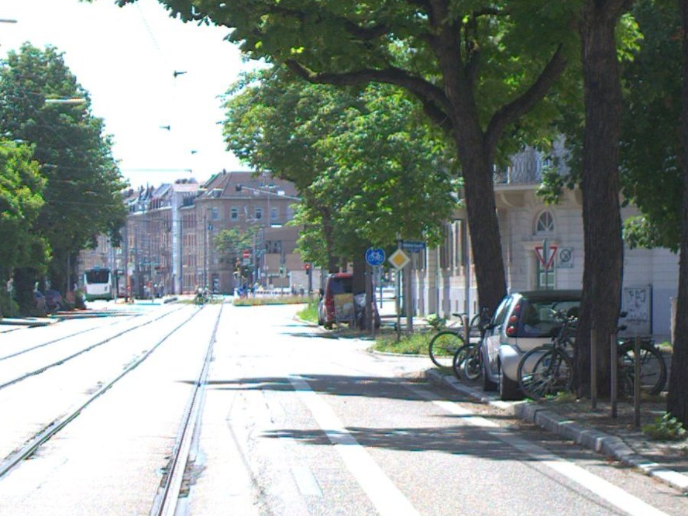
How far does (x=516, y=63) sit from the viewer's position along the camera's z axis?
45115 millimetres

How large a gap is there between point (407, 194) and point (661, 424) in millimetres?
42349

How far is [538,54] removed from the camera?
48536 mm

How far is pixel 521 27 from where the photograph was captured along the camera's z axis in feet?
154

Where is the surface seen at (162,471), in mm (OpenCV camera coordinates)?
(-1418, 1654, 20652)

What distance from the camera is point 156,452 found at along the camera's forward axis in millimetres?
22823

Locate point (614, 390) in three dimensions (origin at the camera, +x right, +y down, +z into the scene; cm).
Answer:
(315, 154, 3112)

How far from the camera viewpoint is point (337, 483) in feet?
63.2

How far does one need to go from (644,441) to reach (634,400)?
219 inches

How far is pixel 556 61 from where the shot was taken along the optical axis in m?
48.6

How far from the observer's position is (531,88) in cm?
4596

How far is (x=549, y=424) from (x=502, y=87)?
1793cm

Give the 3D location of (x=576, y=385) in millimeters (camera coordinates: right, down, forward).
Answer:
(2890, 1567, 33041)

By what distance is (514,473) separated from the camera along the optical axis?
67.6ft

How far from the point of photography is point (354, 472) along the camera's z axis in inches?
800
